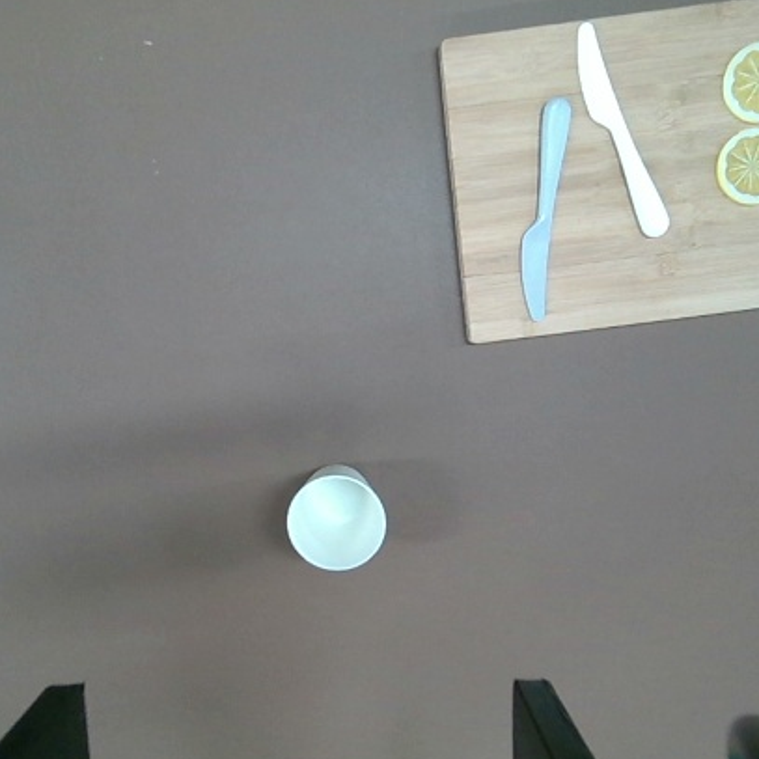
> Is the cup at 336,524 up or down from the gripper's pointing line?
down
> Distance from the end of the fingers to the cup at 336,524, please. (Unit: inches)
roughly 16.0 in
